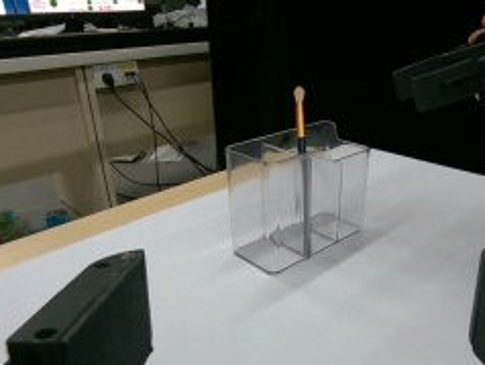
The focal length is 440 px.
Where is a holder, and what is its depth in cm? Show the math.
Position in the image: (300, 200)
Edges: (229, 223), (367, 149)
Size in the image = √((367 − 229)² + (223 − 149)²) = 157 px
True size ≈ 14.2 cm
Depth = focal length × true size ÷ size in the image = 440 × 14.2 ÷ 157 = 39.8 cm
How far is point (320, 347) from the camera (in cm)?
30.2
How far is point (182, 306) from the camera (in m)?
0.34
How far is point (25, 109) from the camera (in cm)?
134.5
